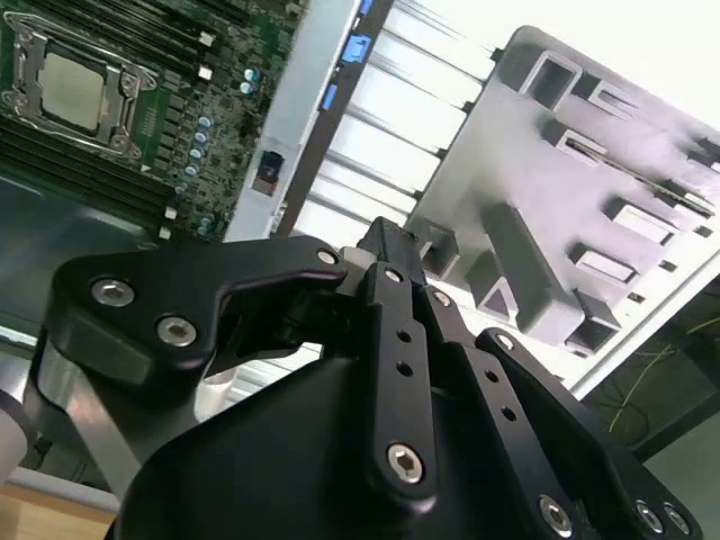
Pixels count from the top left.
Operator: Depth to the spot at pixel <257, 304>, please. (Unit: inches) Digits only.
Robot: 4.0
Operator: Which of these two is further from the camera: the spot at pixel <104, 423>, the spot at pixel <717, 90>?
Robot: spot at pixel <717, 90>
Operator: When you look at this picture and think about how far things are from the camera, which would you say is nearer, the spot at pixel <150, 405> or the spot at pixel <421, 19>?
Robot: spot at pixel <150, 405>
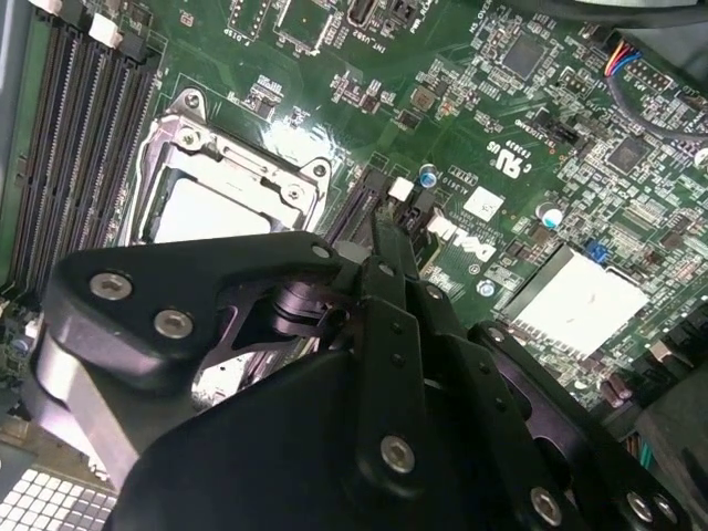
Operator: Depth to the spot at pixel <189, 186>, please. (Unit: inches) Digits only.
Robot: 7.1
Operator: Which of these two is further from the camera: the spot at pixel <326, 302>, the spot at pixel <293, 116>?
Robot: spot at pixel <293, 116>
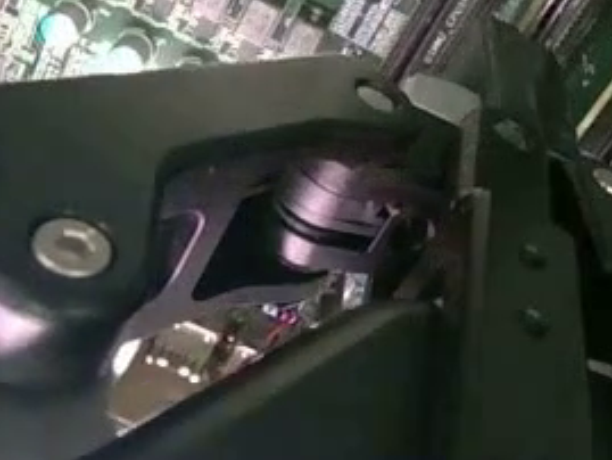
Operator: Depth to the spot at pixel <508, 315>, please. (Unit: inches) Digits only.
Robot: 3.4
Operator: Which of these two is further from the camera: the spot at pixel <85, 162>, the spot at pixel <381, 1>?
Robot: spot at pixel <381, 1>
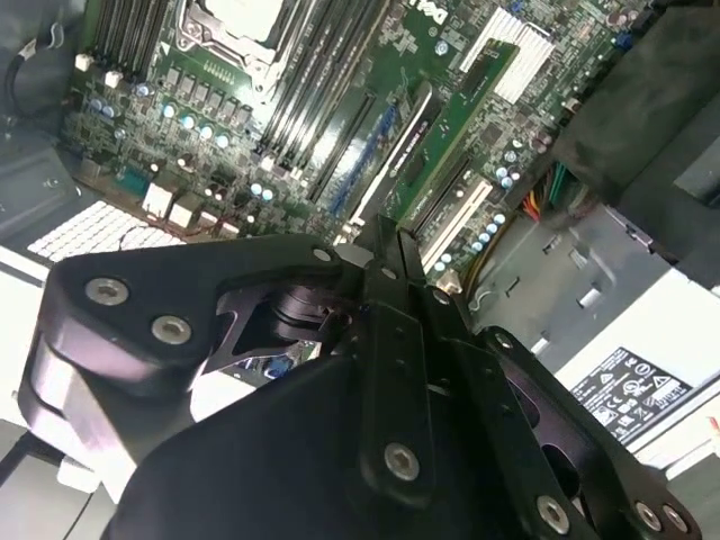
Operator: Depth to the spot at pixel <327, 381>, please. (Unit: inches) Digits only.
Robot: 3.3
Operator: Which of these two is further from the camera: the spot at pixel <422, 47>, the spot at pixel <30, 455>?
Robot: spot at pixel <30, 455>
